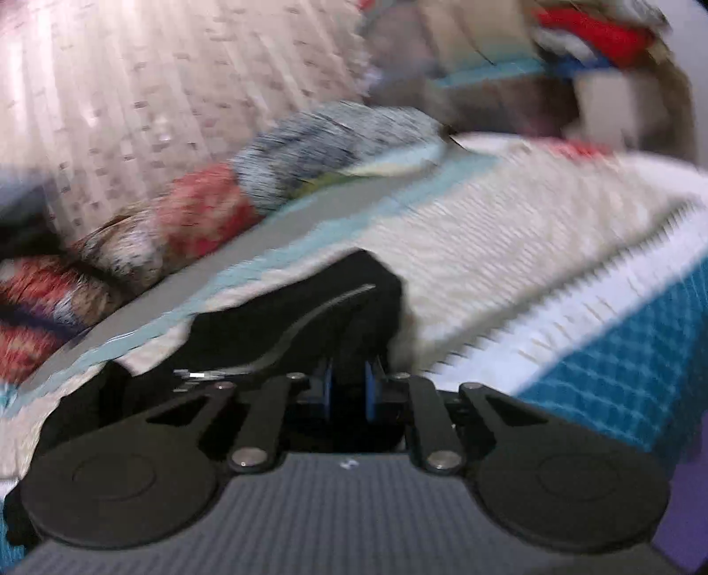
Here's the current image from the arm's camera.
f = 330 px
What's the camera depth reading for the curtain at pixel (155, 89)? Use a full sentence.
The distance from the camera to the curtain at pixel (155, 89) comes out to 104.9 cm.
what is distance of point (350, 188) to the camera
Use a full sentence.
The camera depth at point (350, 188) is 65.8 cm.
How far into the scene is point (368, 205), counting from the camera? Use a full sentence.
In camera coordinates, point (368, 205) has a depth of 50.0 cm.
